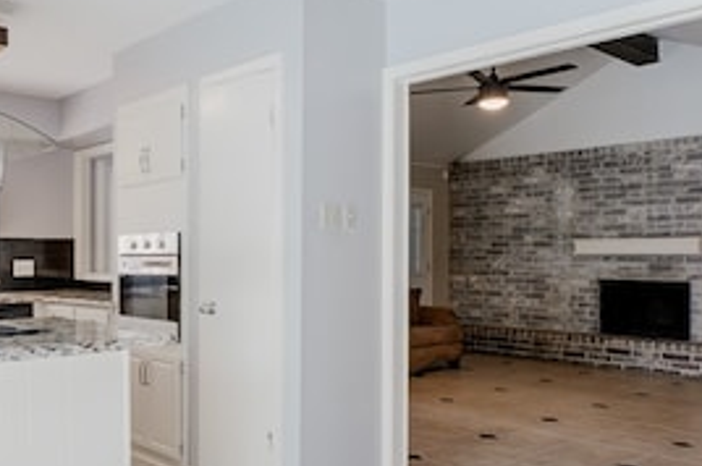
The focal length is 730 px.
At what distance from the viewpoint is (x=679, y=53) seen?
27.0 ft

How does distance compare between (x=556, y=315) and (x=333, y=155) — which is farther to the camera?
(x=556, y=315)

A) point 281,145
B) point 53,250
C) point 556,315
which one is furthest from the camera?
point 556,315

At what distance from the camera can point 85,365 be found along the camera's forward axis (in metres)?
2.59

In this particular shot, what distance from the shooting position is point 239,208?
3.69 meters

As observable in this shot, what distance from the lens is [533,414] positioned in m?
6.10

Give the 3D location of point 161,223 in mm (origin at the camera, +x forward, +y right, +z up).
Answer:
(4074, -1108, 52)

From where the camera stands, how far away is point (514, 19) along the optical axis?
3.45m

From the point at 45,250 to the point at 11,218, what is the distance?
0.42m

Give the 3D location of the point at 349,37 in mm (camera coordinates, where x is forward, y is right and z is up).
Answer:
(3708, -43, 958)

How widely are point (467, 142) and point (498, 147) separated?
382 millimetres

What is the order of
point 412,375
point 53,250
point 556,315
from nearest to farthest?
1. point 53,250
2. point 412,375
3. point 556,315

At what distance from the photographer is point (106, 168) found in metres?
6.00

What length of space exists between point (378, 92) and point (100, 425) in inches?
86.5

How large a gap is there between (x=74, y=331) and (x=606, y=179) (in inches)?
276

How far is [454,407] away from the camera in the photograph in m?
6.27

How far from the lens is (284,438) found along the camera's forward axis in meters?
3.46

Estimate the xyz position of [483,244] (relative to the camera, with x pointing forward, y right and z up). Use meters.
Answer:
(9.71, 1.51, -0.16)

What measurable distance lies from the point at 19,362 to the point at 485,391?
528 cm

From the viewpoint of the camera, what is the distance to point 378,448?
3875 millimetres

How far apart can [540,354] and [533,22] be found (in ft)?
20.9

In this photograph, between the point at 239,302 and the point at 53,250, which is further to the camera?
the point at 53,250

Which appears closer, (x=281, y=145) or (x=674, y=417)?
(x=281, y=145)
